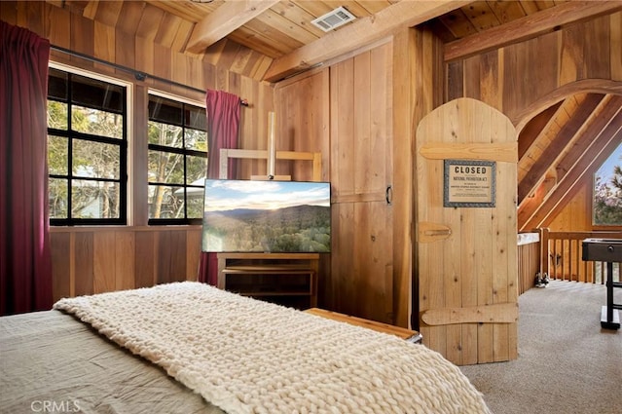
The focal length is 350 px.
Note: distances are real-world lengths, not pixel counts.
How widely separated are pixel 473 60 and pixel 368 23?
979 mm

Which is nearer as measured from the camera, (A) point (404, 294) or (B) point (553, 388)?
(B) point (553, 388)

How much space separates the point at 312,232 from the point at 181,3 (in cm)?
214

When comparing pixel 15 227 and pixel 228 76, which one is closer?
pixel 15 227

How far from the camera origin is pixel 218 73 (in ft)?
11.6

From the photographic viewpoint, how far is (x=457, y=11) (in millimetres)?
2772

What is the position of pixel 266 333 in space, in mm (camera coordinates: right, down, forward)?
(-127, 359, 985)

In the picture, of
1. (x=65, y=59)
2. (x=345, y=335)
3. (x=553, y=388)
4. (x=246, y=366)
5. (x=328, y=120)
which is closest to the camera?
(x=246, y=366)

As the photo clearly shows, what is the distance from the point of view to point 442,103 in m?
3.10

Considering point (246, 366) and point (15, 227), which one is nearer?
point (246, 366)

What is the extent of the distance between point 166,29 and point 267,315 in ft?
9.45

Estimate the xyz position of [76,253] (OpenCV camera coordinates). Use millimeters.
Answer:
(-1782, 355, 2639)

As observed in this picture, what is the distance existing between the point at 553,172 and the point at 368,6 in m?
4.10

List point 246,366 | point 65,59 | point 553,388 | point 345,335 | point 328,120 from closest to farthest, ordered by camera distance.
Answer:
point 246,366 < point 345,335 < point 553,388 < point 65,59 < point 328,120

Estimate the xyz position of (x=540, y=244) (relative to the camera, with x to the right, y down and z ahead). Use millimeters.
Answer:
(3552, 588, 5383)

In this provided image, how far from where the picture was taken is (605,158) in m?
5.75

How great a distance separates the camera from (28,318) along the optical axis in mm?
1197

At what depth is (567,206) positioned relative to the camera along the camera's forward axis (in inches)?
246

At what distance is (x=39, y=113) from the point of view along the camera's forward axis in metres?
2.40

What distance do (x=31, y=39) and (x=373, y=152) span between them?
2631 mm

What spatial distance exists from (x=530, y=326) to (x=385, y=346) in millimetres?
3107

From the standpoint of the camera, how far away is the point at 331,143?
3.42 m

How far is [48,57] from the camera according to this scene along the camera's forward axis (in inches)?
96.2
